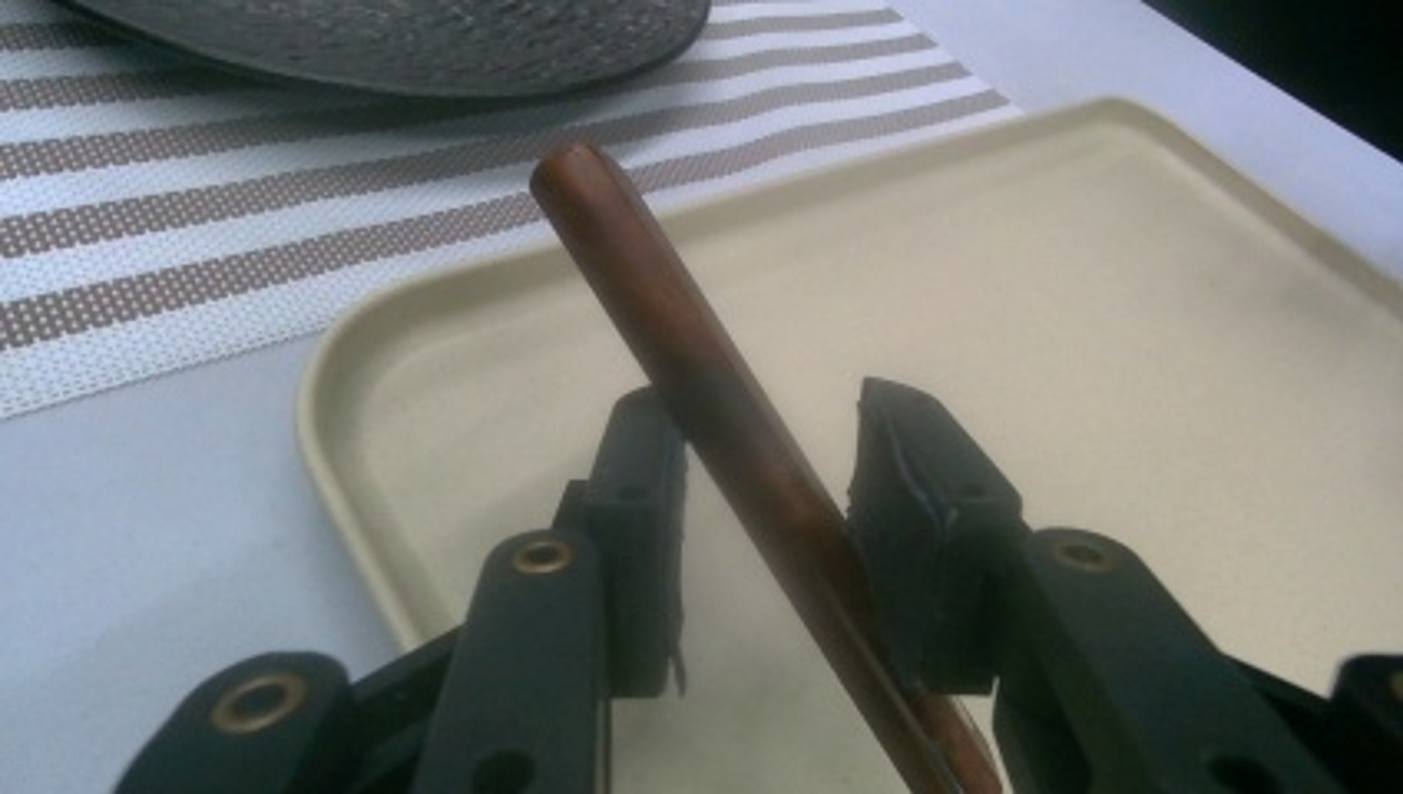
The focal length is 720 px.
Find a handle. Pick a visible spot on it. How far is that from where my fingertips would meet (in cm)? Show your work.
Where the fingertips would meet: pixel (763, 445), depth ≈ 11.4 cm
Handle: pixel (713, 398), depth ≈ 8.9 cm
Ahead = object depth − fingertip depth = 8.9 − 11.4 = -2.5 cm
Right of the fingertips ≈ -0.8 cm
Down from the fingertips ≈ -0.7 cm
Distance = √(ahead² + right² + down²) = √((-2.5)² + (-0.8)² + (-0.7)²) = 2.7 cm
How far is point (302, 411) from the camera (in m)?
0.120
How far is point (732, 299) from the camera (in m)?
0.185
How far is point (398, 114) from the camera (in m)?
0.194
